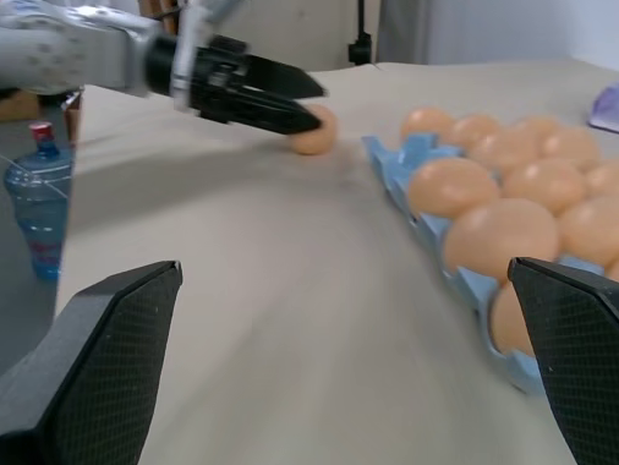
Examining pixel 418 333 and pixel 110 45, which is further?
pixel 110 45

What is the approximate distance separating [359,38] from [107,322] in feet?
3.552

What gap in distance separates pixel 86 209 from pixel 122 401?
278 millimetres

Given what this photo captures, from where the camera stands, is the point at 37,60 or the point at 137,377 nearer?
the point at 137,377

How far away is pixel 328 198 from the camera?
333 mm

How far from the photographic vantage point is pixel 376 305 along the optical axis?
23.3cm

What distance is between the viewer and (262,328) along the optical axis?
218 millimetres

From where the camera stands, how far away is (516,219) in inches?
8.03

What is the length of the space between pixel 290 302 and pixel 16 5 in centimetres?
26.4

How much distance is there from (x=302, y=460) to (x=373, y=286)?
104 mm

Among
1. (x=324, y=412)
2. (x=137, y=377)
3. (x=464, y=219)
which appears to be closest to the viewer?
(x=137, y=377)

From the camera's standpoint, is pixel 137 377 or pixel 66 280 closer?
pixel 137 377

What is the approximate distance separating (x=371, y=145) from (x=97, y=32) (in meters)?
0.201

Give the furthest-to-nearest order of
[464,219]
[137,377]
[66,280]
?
[66,280] → [464,219] → [137,377]

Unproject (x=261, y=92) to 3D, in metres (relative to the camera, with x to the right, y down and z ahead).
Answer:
(-0.035, -0.101, 0.350)

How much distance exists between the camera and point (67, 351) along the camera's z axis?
64 millimetres

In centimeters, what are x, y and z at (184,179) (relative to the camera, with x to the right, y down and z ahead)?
(-9.3, -4.0, 36.0)

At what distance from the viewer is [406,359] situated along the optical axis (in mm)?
202

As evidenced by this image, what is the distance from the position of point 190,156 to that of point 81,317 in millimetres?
345

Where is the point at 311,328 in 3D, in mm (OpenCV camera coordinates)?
(1, 43, 218)

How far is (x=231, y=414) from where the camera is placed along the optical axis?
0.583 ft

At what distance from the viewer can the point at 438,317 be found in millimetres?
226

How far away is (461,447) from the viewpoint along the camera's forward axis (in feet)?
0.539
